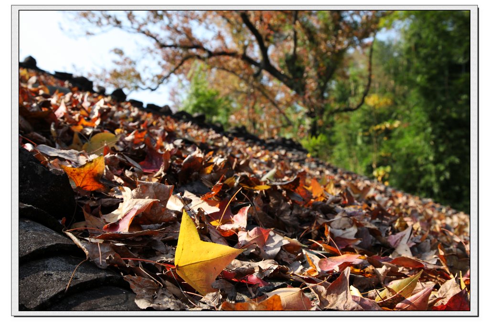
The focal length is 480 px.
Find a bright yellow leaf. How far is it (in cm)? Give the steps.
Pixel: (200, 257)
Edges: (184, 210), (215, 290)
Span in pixels = sqrt((215 - 184)^2 + (290 - 210)^2) = 86 px
Real span ≈ 11.0 cm
Distance from the camera = focal length * real span / span in pixels = 480 * 11.0 / 86 = 61.4 cm
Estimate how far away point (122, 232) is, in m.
0.670
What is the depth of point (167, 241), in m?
0.709
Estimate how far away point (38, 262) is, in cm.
59.8
